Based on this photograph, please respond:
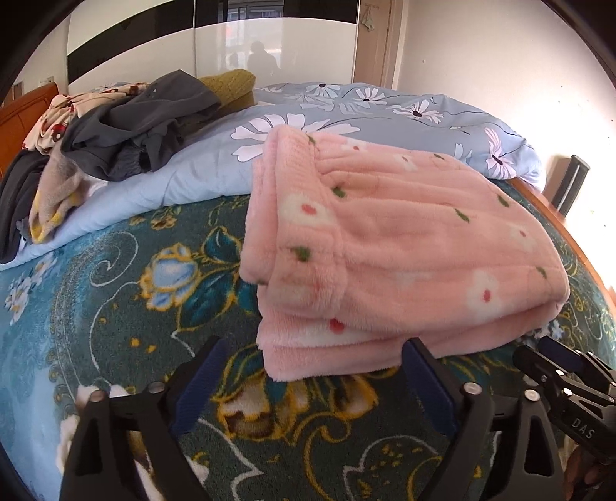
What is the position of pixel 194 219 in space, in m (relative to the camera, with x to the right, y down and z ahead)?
(-0.141, -0.060, 0.252)

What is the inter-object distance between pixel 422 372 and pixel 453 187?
194 millimetres

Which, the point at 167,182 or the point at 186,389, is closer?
the point at 186,389

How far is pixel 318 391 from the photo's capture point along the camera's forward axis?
135 mm

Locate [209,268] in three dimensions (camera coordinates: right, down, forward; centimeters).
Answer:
(-9.4, -0.1, 20.2)

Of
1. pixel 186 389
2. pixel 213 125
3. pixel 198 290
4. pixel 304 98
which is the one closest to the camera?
pixel 186 389

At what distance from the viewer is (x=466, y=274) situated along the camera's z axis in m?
0.117

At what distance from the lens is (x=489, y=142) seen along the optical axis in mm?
338

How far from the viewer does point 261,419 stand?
122mm

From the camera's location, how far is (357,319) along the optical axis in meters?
0.108

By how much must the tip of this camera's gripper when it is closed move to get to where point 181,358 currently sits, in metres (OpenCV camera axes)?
(-0.095, 0.030, 0.013)

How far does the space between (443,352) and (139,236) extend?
33.2 cm

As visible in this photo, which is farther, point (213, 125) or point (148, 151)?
point (213, 125)

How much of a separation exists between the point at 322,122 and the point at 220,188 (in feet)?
0.689

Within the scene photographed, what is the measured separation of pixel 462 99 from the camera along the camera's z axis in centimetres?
149.3

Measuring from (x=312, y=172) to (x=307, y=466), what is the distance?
0.600ft

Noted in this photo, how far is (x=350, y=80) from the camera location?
4.104ft

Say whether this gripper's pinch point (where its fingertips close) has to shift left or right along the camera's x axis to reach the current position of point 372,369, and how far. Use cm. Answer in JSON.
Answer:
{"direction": "right", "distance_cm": 3.8}

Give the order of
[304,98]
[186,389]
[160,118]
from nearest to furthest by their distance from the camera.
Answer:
[186,389], [160,118], [304,98]

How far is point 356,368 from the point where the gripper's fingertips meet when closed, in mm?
36

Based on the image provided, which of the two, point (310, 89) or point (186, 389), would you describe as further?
point (310, 89)

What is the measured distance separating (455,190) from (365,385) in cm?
19.0

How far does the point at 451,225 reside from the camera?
137 millimetres

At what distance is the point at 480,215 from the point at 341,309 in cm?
14.9

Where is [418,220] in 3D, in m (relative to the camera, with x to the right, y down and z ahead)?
(0.065, -0.030, 0.132)

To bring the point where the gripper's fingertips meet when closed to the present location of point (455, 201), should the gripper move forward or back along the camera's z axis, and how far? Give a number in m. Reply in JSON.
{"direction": "forward", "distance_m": 0.041}

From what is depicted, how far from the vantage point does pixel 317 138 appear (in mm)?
181
